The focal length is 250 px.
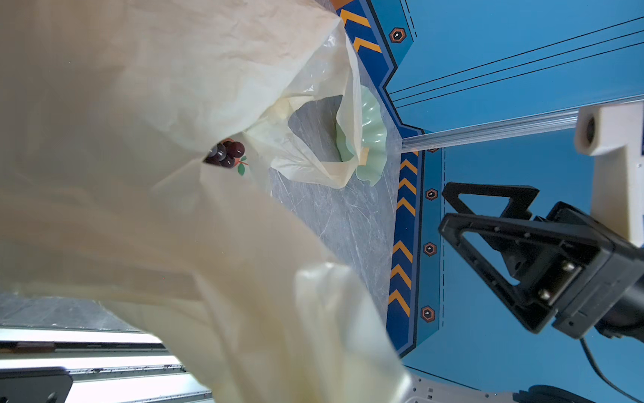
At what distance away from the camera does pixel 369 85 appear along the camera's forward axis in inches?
31.13

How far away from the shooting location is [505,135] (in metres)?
0.886

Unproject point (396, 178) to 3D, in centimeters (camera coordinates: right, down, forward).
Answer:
(28.2, -8.3, 96.0)

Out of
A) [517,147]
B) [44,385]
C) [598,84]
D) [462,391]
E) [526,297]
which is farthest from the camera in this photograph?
[517,147]

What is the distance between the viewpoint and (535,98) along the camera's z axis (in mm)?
777

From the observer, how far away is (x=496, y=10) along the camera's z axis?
58.7 centimetres

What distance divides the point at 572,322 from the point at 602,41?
2.635 feet

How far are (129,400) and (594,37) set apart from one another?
1.077 meters

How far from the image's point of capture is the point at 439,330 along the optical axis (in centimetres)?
80.0

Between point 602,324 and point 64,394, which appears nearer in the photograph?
point 602,324

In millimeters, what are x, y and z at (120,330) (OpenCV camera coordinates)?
(-206, 122, 260)

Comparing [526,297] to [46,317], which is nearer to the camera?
[526,297]

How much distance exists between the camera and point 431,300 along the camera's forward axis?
83.7cm

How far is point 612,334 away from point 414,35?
71.4 centimetres

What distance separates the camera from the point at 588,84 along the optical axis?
70.7cm

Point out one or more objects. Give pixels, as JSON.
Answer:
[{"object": "bag", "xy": [123, 86]}]

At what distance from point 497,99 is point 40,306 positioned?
1.079 m

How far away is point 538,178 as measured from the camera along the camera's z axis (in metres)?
0.800
